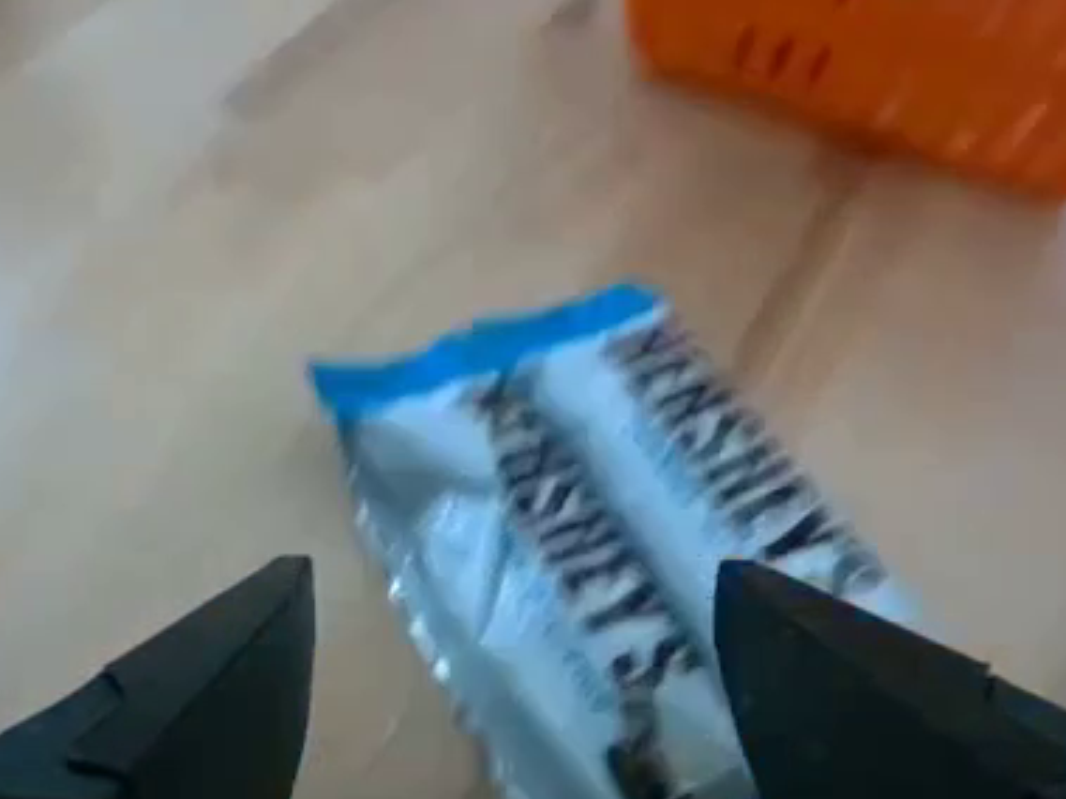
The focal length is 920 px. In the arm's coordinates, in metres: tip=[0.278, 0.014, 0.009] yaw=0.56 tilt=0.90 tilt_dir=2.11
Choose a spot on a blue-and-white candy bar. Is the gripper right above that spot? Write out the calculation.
Blue-and-white candy bar: at (634, 586)
Where the gripper would land: (512, 628)
Error right in the image ≈ 0.017 m
Error up in the image ≈ 0.006 m
Image right, in the arm's axes = (cos(yaw), sin(yaw)) = (cos(0.56), sin(0.56)) = (0.847, 0.531)
Image up, in the arm's axes = (-sin(yaw), cos(yaw)) = (-0.531, 0.847)
Move = error right · image right + error up · image up = 0.017 · (0.847, 0.531) + 0.006 · (-0.531, 0.847) = (0.011, 0.014) m
Goal = tip + move = (0.278, 0.014) + (0.011, 0.014) = (0.289, 0.028) m
Distance to move = √(0.011² + 0.014²) = 0.018 m
Lined up (within 0.02 m)? 0.018 < 0.02, so yes
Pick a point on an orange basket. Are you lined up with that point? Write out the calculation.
Orange basket: at (935, 37)
Where the gripper would land: (512, 628)
Error right in the image ≈ 0.070 m
Error up in the image ≈ 0.089 m
Image right, in the arm's axes = (cos(yaw), sin(yaw)) = (cos(0.56), sin(0.56)) = (0.847, 0.531)
Image up, in the arm's axes = (-sin(yaw), cos(yaw)) = (-0.531, 0.847)
Move = error right · image right + error up · image up = 0.070 · (0.847, 0.531) + 0.089 · (-0.531, 0.847) = (0.012, 0.113) m
Goal = tip + move = (0.278, 0.014) + (0.012, 0.113) = (0.290, 0.127) m
Distance to move = √(0.012² + 0.113²) = 0.114 m
Lined up (within 0.02 m)? 0.114 ≥ 0.02, so no
